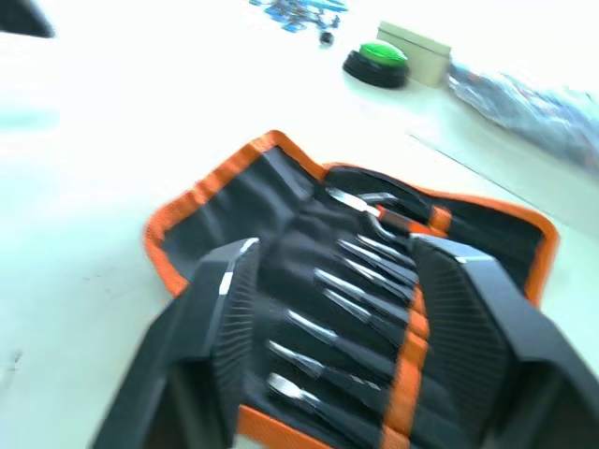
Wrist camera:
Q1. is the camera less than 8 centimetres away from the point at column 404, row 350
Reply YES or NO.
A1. NO

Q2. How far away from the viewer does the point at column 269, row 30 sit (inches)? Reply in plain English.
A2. The distance between the lens and the point at column 269, row 30 is 19.5 inches.

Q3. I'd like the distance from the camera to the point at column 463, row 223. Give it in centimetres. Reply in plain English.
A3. In this image, the depth of the point at column 463, row 223 is roughly 24.4 centimetres.

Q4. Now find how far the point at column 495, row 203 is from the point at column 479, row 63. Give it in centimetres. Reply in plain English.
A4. The distance of the point at column 479, row 63 from the point at column 495, row 203 is about 25.5 centimetres.

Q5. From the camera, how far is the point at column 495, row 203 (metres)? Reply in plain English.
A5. From the lens, the point at column 495, row 203 is about 0.245 metres away.

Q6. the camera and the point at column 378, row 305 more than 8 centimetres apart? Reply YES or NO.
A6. YES

